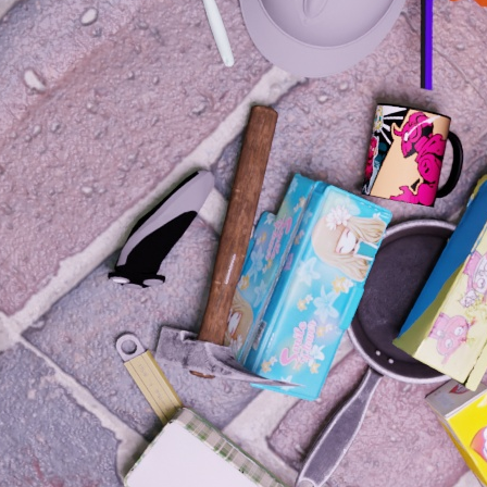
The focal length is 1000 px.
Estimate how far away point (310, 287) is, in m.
1.05
